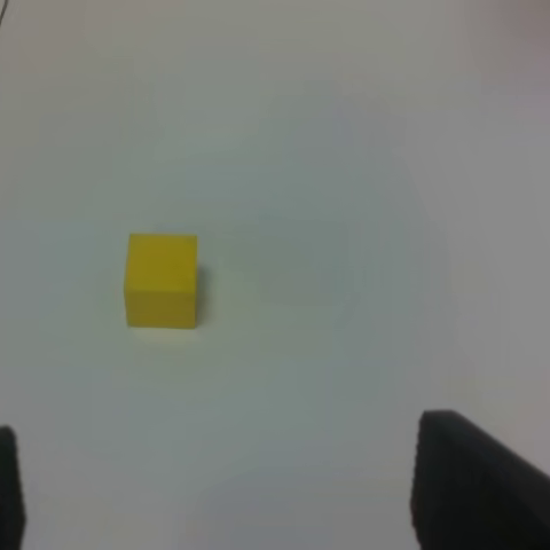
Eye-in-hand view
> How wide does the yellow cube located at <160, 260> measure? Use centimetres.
4
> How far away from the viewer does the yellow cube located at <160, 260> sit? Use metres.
0.39
